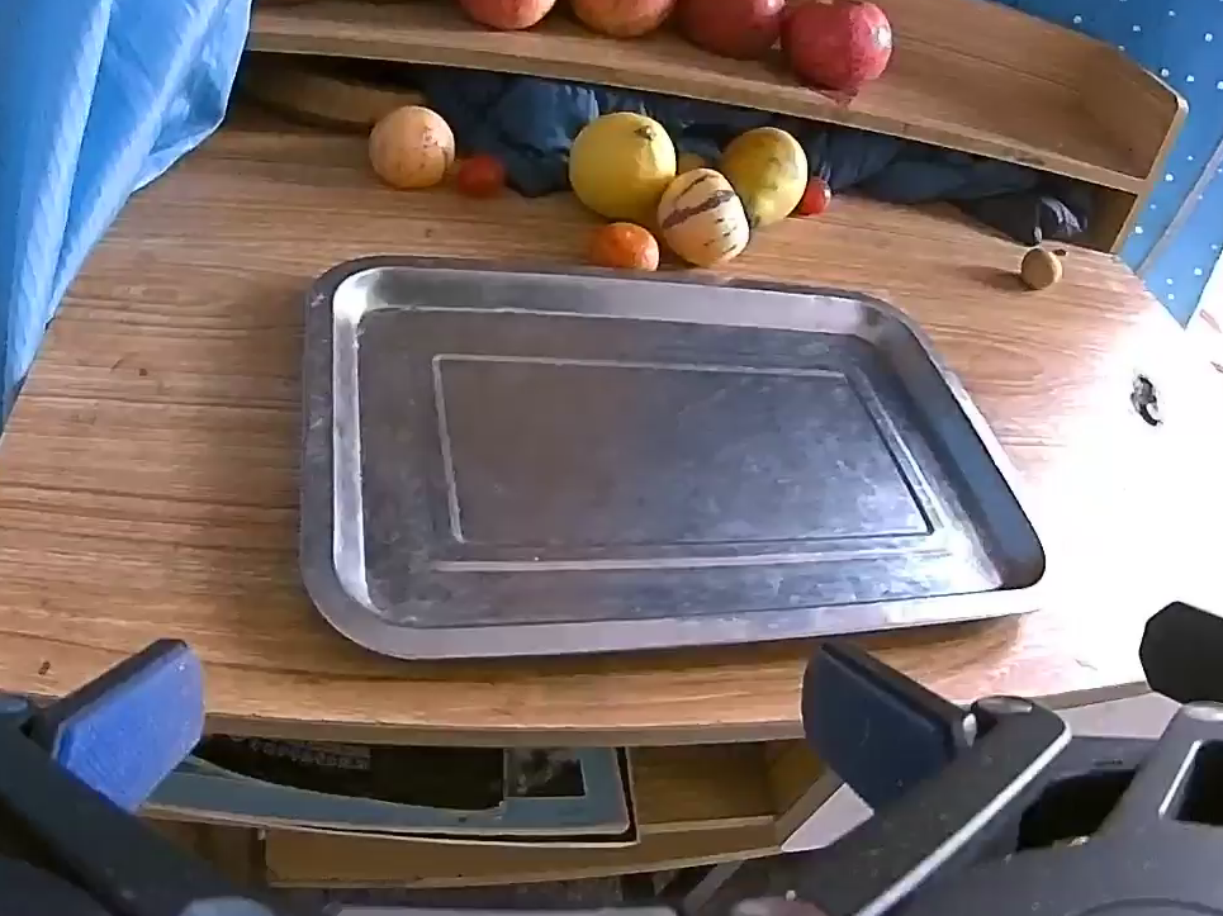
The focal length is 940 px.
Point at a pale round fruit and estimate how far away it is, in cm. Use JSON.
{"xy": [624, 157], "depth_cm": 46.3}
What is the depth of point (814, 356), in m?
0.431
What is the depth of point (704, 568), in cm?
32.2
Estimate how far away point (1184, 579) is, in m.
0.348
